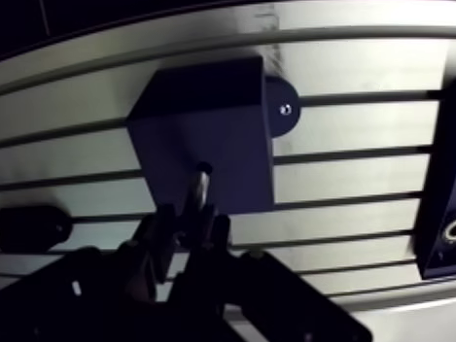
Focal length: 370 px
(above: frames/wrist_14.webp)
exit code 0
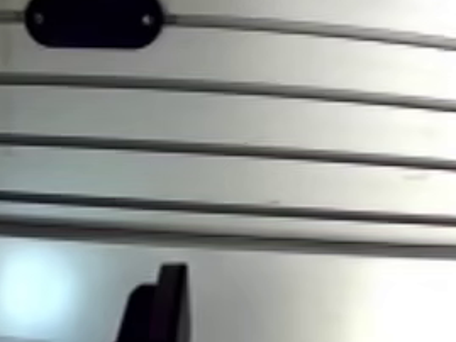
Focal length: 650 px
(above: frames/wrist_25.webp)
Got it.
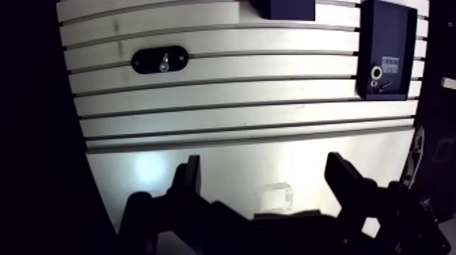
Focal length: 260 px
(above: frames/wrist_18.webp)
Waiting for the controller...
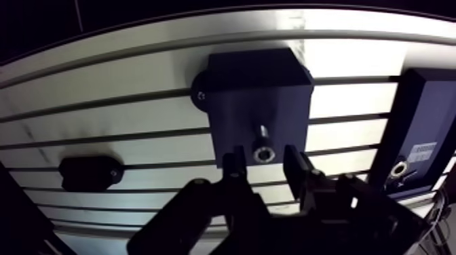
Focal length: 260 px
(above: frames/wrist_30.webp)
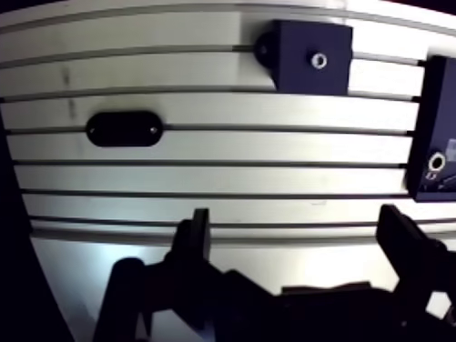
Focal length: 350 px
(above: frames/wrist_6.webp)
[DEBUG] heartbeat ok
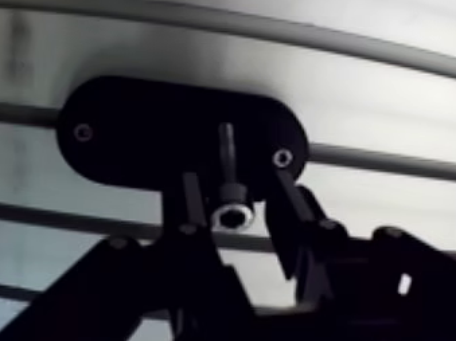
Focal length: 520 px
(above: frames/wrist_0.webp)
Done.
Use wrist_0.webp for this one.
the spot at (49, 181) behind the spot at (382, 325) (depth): 12.4cm
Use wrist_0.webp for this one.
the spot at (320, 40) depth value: 21.1cm
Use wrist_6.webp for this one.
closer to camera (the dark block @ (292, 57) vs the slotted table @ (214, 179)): The dark block
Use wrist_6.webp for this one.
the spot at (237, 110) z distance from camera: 42.8cm
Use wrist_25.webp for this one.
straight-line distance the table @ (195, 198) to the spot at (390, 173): 16.0cm
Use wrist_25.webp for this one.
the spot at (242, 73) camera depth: 49.2cm
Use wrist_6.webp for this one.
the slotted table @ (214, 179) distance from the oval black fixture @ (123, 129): 13.9cm
